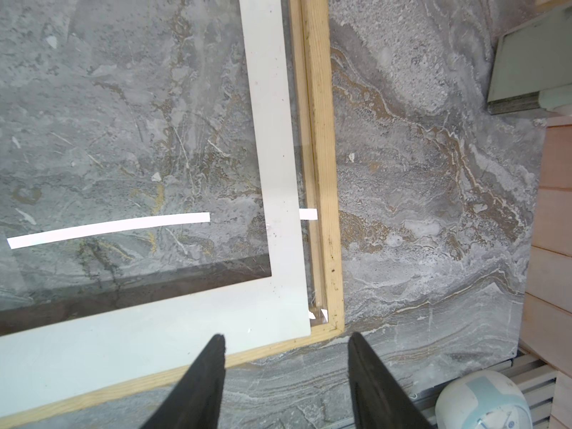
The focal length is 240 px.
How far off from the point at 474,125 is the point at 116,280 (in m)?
0.306

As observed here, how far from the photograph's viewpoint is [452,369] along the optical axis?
26.5 cm

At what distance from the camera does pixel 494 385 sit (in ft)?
0.831

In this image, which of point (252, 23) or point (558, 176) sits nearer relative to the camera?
point (252, 23)

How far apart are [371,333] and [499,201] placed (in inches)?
6.70

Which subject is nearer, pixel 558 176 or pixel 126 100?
pixel 126 100

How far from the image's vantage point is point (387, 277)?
21.8cm

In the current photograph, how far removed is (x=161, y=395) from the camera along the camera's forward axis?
0.196m

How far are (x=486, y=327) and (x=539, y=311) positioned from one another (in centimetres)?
10.4

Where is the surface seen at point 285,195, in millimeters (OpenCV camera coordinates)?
(-1, -14, 180)

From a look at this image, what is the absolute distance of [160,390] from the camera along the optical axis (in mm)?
194

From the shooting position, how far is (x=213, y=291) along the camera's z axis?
17.0 centimetres

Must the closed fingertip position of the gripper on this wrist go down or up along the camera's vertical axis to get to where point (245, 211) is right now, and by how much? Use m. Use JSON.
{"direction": "up", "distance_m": 0.051}

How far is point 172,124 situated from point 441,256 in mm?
250

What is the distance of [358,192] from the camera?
0.194 meters

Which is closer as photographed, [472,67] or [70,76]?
[70,76]

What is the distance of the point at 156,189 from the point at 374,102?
169 mm

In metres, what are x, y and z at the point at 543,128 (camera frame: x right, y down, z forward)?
(0.239, -0.075, 0.222)

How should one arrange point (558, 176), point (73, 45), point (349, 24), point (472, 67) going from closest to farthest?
point (73, 45)
point (349, 24)
point (472, 67)
point (558, 176)

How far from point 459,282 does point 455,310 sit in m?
0.029

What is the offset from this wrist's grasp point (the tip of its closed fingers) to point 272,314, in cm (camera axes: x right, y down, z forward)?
(-0.9, 2.1, 8.6)

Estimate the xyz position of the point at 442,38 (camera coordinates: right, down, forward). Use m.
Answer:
(0.121, -0.127, 0.182)

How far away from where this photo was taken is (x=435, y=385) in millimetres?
266

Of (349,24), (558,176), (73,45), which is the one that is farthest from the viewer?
(558,176)

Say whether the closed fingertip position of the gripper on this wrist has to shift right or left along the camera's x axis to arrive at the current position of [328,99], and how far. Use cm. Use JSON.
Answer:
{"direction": "right", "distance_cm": 2.8}

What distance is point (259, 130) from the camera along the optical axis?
167mm

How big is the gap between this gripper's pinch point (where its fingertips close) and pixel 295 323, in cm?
9.5
